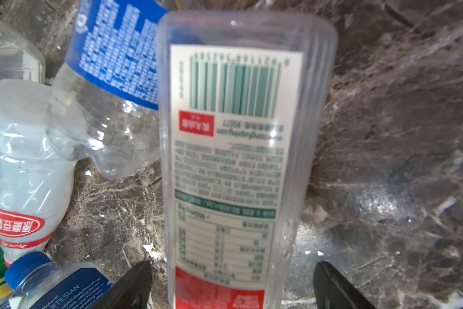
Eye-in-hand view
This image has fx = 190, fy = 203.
> Move the end effector until it points at the blue label located at <110, 55> — how far in each direction, sideways and vertical? I need it in mm.
51 millimeters left and 88 millimeters up.
> How far forward is the blue label located at <110, 55>, measured from the fingertips along where the gripper points? I need it in mm.
Roughly 33 millimeters.
